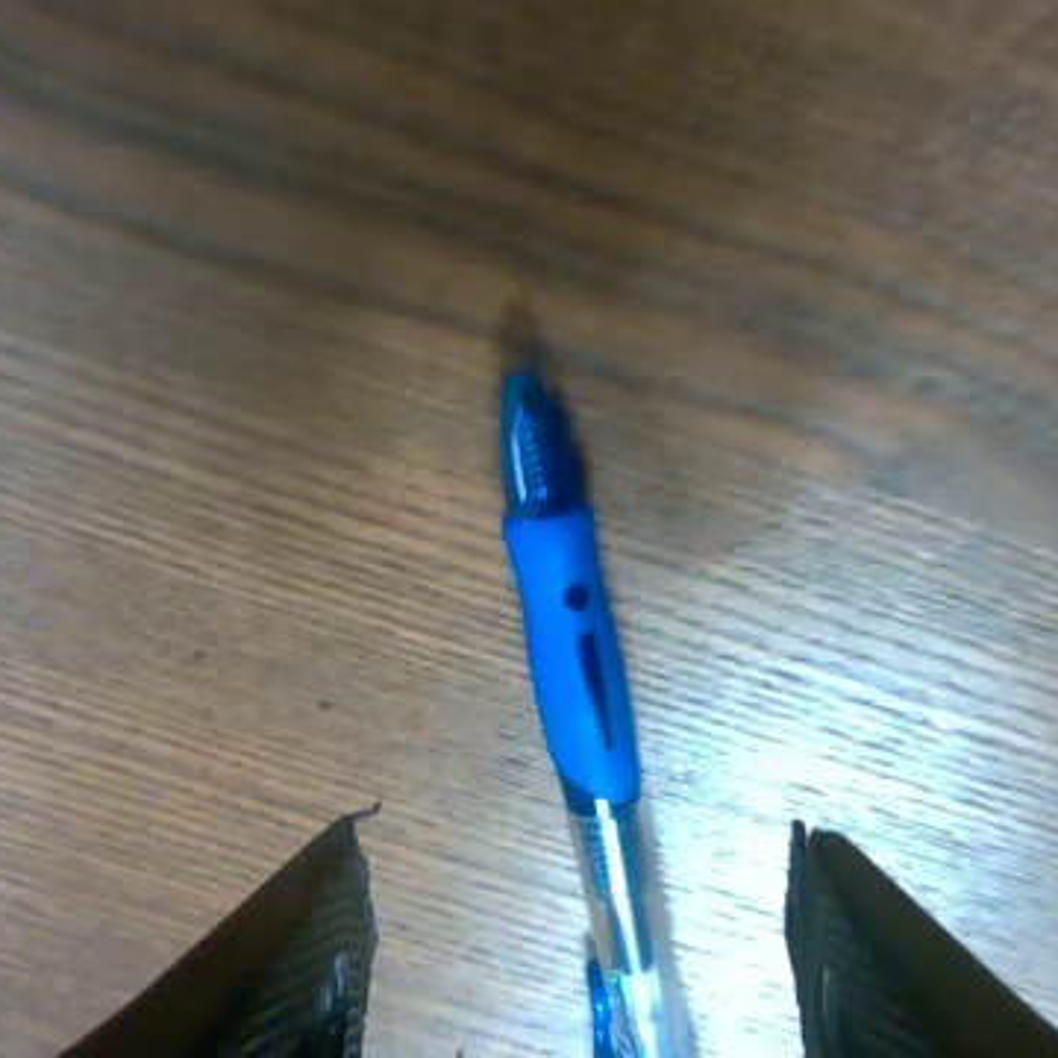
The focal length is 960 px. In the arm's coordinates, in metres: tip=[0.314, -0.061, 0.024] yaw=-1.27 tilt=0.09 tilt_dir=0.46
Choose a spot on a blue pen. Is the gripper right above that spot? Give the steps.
Blue pen: at (583, 703)
Going straight down, the gripper lands at: (587, 738)
Error right in the image ≈ 0.000 m
Error up in the image ≈ 0.005 m
Image right, in the arm's axes = (cos(yaw), sin(yaw)) = (cos(-1.27), sin(-1.27)) = (0.296, -0.955)
Image up, in the arm's axes = (-sin(yaw), cos(yaw)) = (0.955, 0.296)
Move = error right × image right + error up × image up = 0.000 × (0.296, -0.955) + 0.005 × (0.955, 0.296) = (0.005, 0.001) m
Target = tip + move = (0.314, -0.061) + (0.005, 0.001) = (0.319, -0.060) m
Length of the move = √(0.005² + 0.001²) = 0.005 m
Lined up (within 0.02 m)? 0.005 < 0.02, so yes
